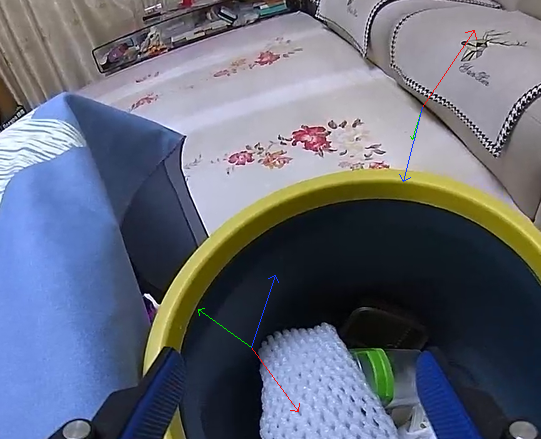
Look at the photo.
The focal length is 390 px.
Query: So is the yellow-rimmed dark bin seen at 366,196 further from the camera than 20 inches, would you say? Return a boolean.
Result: False
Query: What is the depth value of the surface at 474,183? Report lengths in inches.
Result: 32.7
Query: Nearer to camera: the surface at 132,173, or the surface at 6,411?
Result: surface at 6,411
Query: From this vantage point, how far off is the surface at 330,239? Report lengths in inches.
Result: 9.9
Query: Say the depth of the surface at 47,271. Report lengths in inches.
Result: 7.2
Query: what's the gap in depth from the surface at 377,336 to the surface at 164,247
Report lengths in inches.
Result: 5.4
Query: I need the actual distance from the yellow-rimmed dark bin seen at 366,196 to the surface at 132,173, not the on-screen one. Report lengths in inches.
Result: 9.6
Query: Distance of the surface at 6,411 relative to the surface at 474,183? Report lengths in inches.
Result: 37.4
